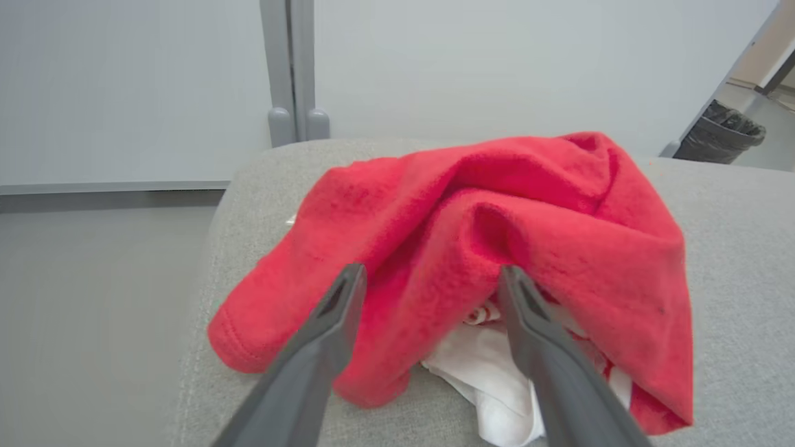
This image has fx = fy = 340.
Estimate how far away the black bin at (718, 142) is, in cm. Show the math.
Actual span ≈ 14.8 cm
Opposite edges: (693, 126), (739, 155)
Apparent span = √((739 - 693)² + (155 - 126)²) = 54 px
Distance from the camera = focal length × actual span / apparent span = 340 × 14.8 / 54 = 93.2 cm
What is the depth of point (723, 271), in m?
0.28
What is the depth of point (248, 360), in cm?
16.7
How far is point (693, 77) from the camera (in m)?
0.78
